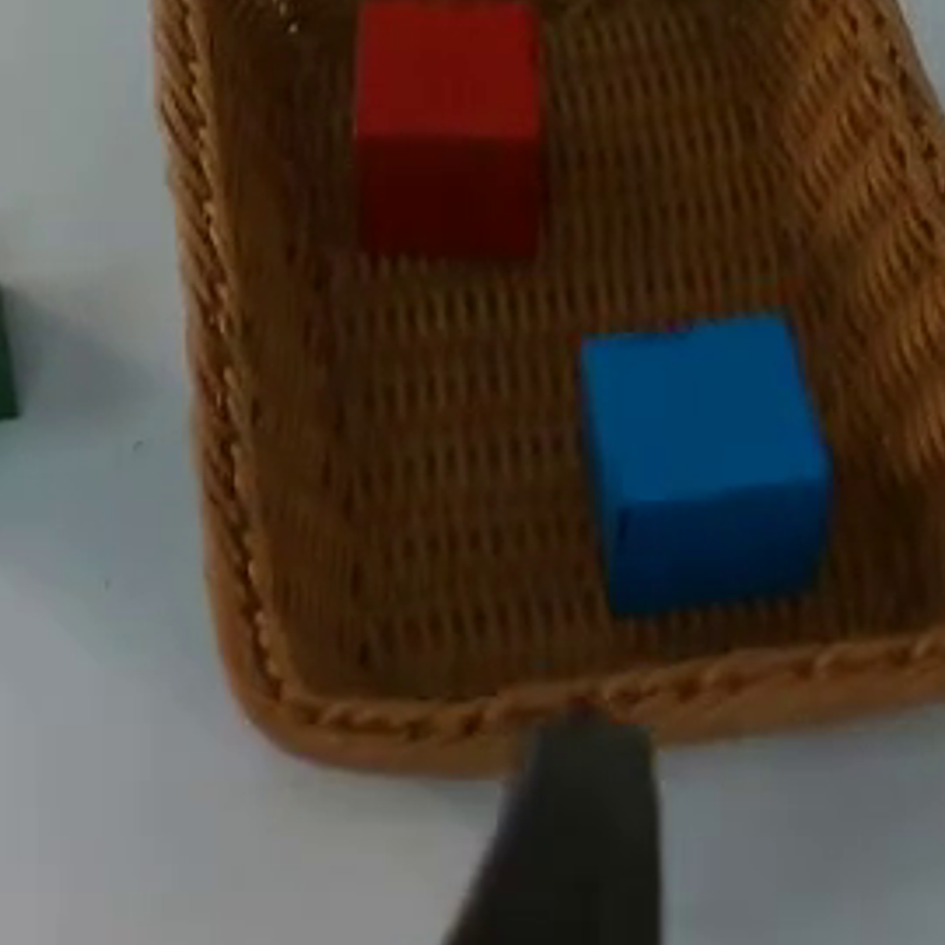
<question>If a laser dot intended for the red cube at (446, 64) fell on the blue cube at (712, 467), would the dot be off to the right or left of where it should be?</question>
<answer>right</answer>
<question>If a loop walks image rows from top to bottom, which of the blue cube at (712, 467) or the red cube at (446, 64) does it hit first?</question>
<answer>the red cube</answer>
<question>If you rescaled a life-size picture of the basket at (750, 152) to the real size of the red cube at (446, 64), would it get bigger?</question>
<answer>no</answer>
<question>Which way, left or right, should the view swing so the shot moves off the blue cube at (712, 467) and onto the red cube at (446, 64)?</question>
<answer>left</answer>
<question>For a close-range photo scan at the same distance, which of the red cube at (446, 64) or the basket at (750, 152) would take fewer shots to cover completely?</question>
<answer>the red cube</answer>
<question>Hit the basket at (750, 152) from its left side, as seen in the image: would it move toward the picture's middle?</question>
<answer>no</answer>
